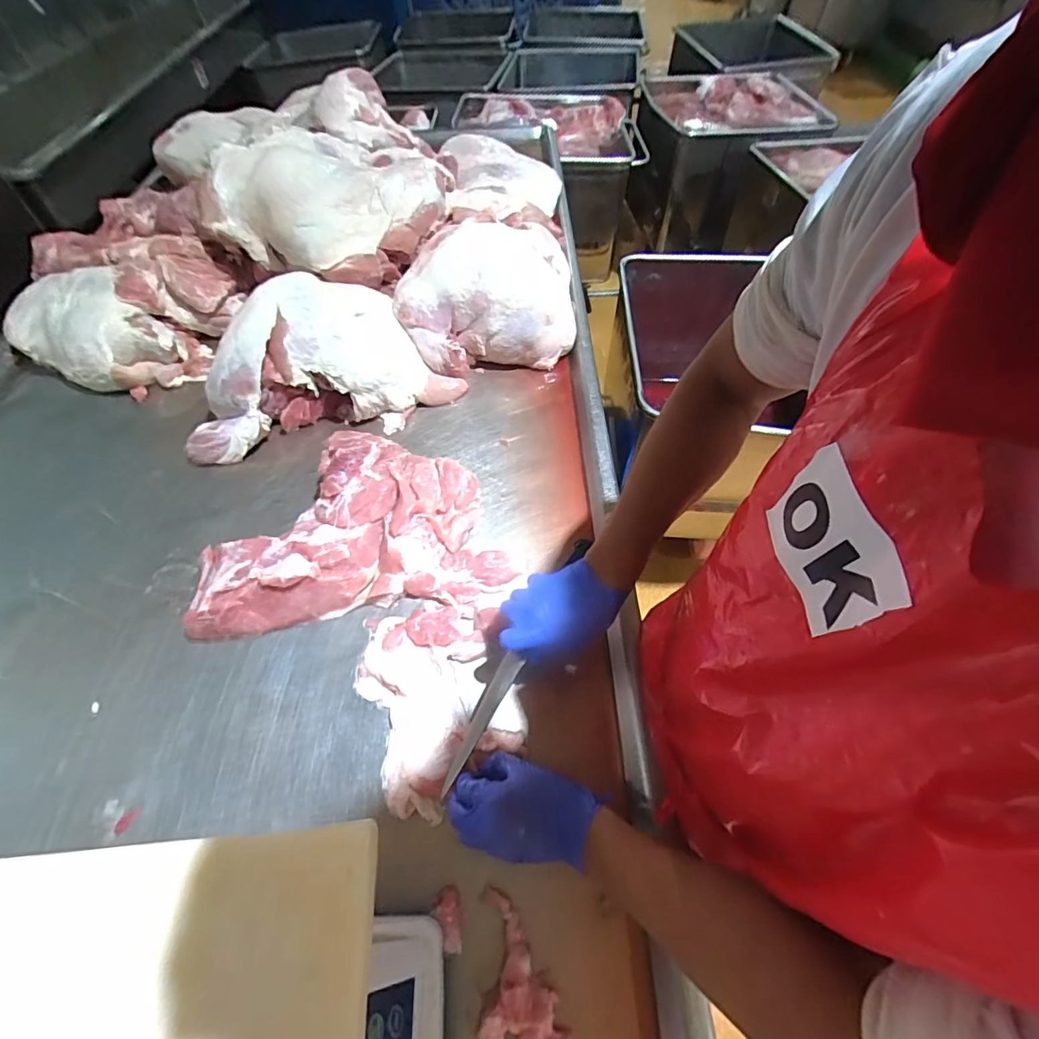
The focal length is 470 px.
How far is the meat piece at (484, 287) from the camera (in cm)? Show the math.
Edges: (392, 296), (571, 296)
Real size ≈ 32.5 cm
Apparent size = 571 − 392 = 179 px
Distance = focal length × real size ÷ apparent size = 470 × 32.5 ÷ 179 = 85.3 cm
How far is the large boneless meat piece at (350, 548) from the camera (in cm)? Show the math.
Edges: (198, 584), (520, 573)
Real size ≈ 43.9 cm
Apparent size = √((520 − 198)² + (584 − 573)²) = 322 px
Distance = focal length × real size ÷ apparent size = 470 × 43.9 ÷ 322 = 64.1 cm
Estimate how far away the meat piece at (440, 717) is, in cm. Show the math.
Edges: (404, 616), (404, 819)
Real size ≈ 23.2 cm
Apparent size = 819 − 616 = 203 px
Distance = focal length × real size ÷ apparent size = 470 × 23.2 ÷ 203 = 53.7 cm
